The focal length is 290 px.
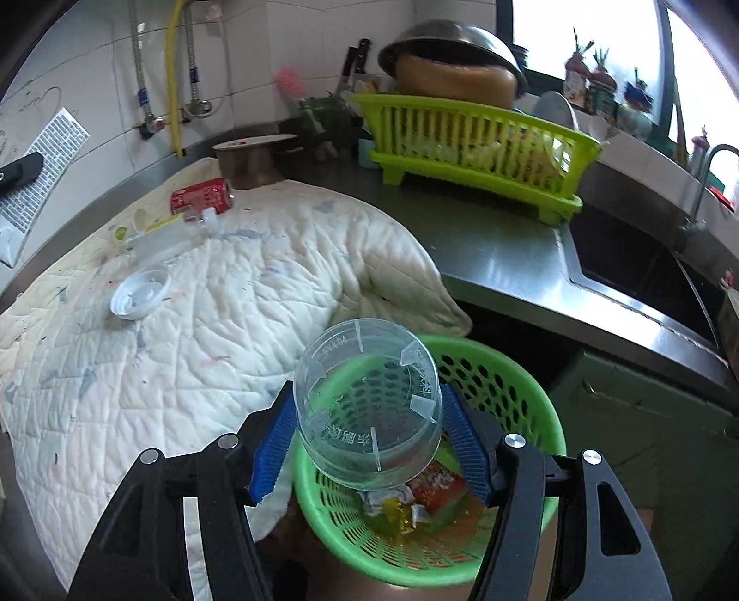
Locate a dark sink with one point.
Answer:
(637, 258)

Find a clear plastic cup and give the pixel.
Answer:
(369, 407)

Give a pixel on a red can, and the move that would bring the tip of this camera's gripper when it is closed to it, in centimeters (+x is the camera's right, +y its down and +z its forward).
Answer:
[200,198], offset (-28.1, -23.1, 25.9)

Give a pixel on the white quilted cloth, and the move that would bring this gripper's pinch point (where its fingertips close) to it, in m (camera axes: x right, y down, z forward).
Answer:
(230,323), offset (-0.132, -0.028, 0.120)

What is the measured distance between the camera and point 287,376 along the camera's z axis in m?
0.274

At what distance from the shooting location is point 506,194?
1.327ft

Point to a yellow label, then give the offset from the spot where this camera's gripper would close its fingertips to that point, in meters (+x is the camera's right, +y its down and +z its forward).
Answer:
(163, 223), offset (-0.291, -0.166, 0.183)

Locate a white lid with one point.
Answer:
(140, 293)

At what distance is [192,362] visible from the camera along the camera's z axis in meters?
0.220

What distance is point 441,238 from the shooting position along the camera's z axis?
364 millimetres

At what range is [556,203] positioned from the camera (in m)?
0.356

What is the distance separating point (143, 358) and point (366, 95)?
489mm

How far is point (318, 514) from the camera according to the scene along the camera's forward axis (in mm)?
195

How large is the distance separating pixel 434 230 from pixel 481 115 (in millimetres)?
203

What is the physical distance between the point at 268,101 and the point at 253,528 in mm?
836

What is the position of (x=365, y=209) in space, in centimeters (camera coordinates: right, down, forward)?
(-0.5, -15.4, 39.8)

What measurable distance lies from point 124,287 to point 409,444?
0.395 metres

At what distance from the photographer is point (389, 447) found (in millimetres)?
104

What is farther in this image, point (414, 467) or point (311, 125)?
point (311, 125)

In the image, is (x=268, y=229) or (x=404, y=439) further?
(x=268, y=229)

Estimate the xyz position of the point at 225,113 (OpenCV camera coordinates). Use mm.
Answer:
(-387, -545, 553)

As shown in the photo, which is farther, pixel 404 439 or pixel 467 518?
pixel 467 518

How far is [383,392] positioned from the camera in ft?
0.394
